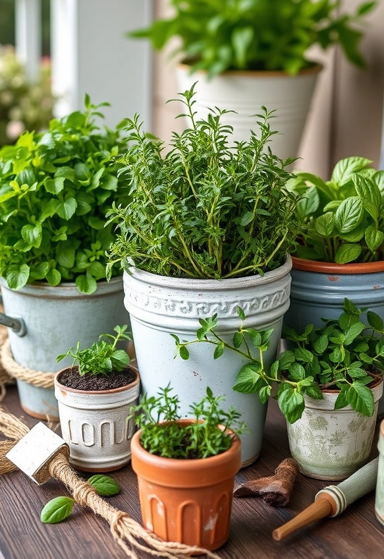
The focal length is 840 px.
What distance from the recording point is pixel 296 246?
43.0 inches

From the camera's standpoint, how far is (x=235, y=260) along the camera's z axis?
0.97m

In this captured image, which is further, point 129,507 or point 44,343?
point 44,343

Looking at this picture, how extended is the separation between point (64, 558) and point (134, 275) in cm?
32

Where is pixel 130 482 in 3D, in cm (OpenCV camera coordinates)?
(-8, 25, 103)

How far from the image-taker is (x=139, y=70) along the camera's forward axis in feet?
9.42

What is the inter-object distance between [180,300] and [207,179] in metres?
0.14

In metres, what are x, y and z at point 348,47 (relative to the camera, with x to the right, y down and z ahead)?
(0.35, -0.51, 1.83)

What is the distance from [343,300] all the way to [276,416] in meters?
0.23

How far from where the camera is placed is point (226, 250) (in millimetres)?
977

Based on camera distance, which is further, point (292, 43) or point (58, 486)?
point (292, 43)

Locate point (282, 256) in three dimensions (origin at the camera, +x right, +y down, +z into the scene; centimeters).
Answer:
(11, -3, 102)

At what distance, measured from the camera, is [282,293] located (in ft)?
3.24

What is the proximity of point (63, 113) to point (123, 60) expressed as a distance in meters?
0.41

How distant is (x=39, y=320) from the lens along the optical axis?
3.80ft

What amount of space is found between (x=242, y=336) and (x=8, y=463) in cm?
35

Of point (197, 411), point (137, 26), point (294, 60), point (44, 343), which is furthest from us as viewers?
point (137, 26)

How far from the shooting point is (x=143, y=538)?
885 mm

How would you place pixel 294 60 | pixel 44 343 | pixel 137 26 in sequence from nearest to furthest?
1. pixel 44 343
2. pixel 294 60
3. pixel 137 26

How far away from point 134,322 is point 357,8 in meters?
1.18

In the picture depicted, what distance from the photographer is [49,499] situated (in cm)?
99

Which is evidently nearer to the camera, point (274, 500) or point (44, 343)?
point (274, 500)

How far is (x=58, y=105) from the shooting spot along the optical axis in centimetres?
320
